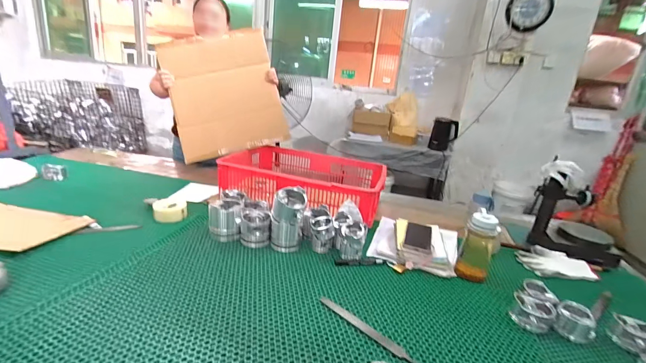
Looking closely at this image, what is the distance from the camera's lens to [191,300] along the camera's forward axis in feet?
1.998

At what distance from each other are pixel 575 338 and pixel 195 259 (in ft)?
2.822

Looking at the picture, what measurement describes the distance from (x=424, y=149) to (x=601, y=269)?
1.682 meters

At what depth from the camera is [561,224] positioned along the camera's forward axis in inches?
41.84

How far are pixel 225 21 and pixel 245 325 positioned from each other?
131.8 cm

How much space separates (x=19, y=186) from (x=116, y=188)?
29.1 cm

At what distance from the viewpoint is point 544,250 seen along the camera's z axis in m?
0.936

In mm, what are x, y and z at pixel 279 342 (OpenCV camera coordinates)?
(-79, 291, 527)

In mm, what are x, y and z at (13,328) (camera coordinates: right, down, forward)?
(-521, 247, 491)

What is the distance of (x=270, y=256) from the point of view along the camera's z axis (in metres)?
0.787

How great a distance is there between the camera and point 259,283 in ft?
2.229

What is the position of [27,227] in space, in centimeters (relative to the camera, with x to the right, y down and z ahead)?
(-77.3, 12.1, 76.3)

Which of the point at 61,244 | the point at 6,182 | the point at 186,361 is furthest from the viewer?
the point at 6,182

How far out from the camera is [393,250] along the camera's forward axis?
84.2cm

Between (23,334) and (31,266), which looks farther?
(31,266)

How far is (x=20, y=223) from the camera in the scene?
775 mm

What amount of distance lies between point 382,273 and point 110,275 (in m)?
0.638

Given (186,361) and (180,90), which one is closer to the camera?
(186,361)

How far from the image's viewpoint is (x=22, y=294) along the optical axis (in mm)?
566

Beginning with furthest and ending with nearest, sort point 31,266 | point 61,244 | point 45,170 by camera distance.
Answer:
point 45,170, point 61,244, point 31,266

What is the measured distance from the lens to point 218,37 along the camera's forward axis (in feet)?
4.312

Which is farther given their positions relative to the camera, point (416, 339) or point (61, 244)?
point (61, 244)

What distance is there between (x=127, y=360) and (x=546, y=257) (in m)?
1.134
